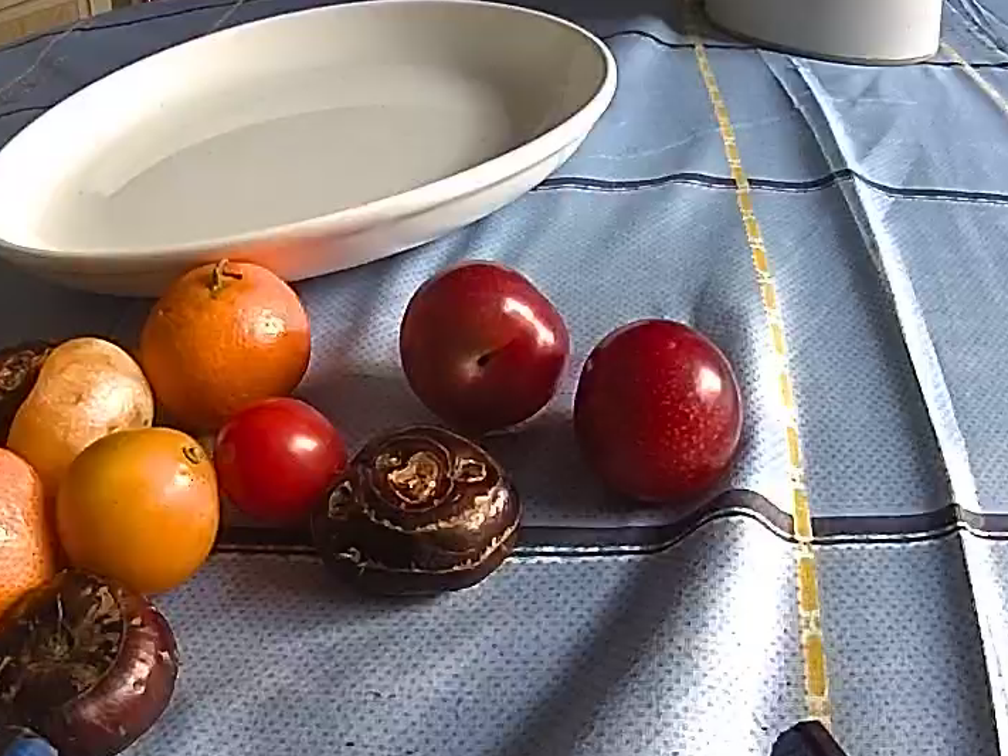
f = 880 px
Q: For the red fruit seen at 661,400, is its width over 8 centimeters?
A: No
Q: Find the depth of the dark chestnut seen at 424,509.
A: 17.6 centimeters
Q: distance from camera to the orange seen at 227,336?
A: 21.1 centimeters
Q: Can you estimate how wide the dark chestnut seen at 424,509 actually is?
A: 3.8 centimeters
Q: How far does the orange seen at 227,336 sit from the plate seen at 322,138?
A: 17.7 centimeters
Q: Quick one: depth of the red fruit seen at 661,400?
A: 17.8 centimeters
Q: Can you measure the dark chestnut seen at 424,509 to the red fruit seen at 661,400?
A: 5.5 centimeters
